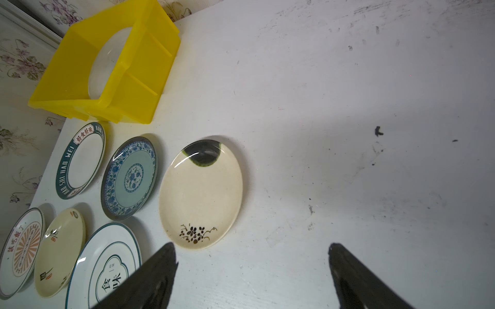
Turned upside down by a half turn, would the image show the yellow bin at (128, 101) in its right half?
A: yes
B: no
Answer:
A
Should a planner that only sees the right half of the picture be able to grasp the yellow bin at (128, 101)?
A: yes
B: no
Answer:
B
